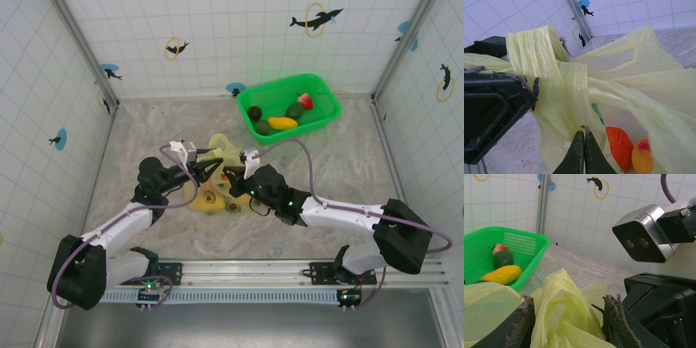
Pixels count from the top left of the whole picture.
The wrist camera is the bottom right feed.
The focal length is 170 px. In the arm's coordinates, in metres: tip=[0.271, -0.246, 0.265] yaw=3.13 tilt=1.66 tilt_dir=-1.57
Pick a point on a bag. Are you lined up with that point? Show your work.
Bag: at (563, 316)
Where the gripper would land if lowered vertically: (567, 318)
Offset right in the picture ≈ -0.001 m
Offset up in the picture ≈ 0.002 m
Picture right, in the arm's axes = (cos(yaw), sin(yaw)) = (cos(3.13), sin(3.13)) = (-1.000, 0.012)
Picture up, in the arm's axes = (-sin(yaw), cos(yaw)) = (-0.012, -1.000)
Move = offset right · picture right + offset up · picture up = -0.001 · (-1.000, 0.012) + 0.002 · (-0.012, -1.000) = (0.001, -0.002) m
Goal = tip + move = (0.271, -0.246) + (0.001, -0.002) = (0.272, -0.248) m
Length of the move = √(0.001² + (-0.002)²) = 0.002 m
Lined up (within 0.02 m)? 0.002 < 0.02, so yes
